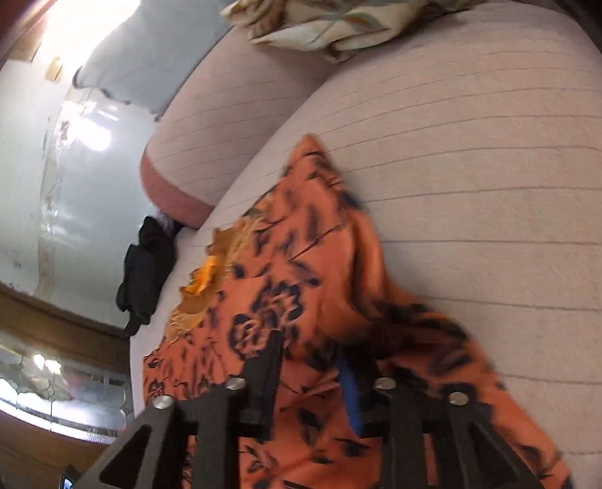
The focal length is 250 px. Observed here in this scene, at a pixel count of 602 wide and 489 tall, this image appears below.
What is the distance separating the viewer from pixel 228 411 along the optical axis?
0.06m

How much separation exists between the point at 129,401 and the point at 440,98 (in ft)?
4.29

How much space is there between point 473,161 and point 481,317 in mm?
90

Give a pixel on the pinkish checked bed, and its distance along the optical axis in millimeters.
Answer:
(480, 170), 108 millimeters

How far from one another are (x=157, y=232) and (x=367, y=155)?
507 millimetres

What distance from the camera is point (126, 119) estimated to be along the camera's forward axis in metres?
0.52

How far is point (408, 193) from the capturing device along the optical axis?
139 millimetres

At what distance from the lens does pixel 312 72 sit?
0.35 meters

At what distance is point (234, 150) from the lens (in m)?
0.42

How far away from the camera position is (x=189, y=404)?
2.51 inches

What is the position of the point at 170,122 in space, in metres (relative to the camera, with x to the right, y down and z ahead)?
(-0.255, -0.250, 0.394)

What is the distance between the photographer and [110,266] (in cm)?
82.4

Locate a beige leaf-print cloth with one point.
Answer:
(333, 19)

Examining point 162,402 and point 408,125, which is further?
point 408,125

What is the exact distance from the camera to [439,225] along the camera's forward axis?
0.381ft

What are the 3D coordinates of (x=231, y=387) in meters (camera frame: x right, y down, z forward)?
(-0.024, 0.047, 0.070)

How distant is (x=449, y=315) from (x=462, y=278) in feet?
0.06

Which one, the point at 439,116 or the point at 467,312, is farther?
the point at 439,116

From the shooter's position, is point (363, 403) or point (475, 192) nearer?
point (363, 403)
